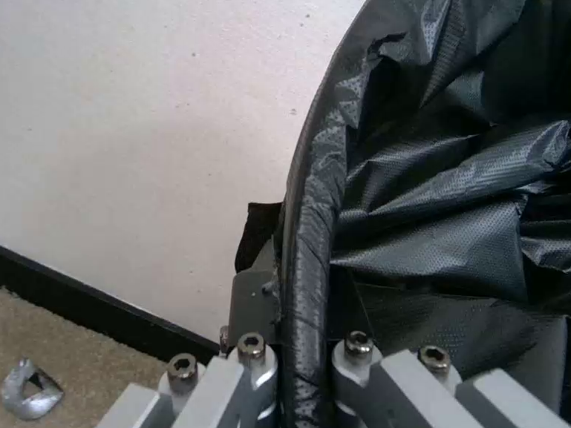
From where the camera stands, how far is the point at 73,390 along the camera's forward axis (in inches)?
16.97

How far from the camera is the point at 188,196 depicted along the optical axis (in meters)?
0.425

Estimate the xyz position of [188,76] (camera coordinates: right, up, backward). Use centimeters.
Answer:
(-10.0, 10.7, -37.2)

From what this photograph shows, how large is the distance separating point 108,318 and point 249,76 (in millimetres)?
320

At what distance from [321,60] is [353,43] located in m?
0.255

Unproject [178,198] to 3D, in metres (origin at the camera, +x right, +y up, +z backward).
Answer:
(-0.128, 0.014, -0.425)

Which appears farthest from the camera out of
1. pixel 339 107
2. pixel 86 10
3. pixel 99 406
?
pixel 99 406

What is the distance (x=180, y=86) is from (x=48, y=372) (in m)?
0.321

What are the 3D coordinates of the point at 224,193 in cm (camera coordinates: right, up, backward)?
(-7.2, 1.8, -42.4)

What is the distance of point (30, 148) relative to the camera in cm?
39.6

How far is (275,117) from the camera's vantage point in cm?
39.1

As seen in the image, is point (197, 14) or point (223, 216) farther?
point (223, 216)

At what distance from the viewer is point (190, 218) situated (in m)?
0.436

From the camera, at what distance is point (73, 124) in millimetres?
386

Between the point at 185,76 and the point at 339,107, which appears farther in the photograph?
the point at 185,76

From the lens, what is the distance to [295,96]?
0.382 metres

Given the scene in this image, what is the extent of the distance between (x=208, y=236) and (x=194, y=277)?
0.175ft

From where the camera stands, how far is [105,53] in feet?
1.182

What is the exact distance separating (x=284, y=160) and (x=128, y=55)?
183 mm

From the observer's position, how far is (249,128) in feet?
1.296

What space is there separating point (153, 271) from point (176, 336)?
0.277ft

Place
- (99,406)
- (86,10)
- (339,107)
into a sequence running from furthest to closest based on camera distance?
(99,406), (86,10), (339,107)

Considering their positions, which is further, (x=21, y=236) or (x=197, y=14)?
(x=21, y=236)
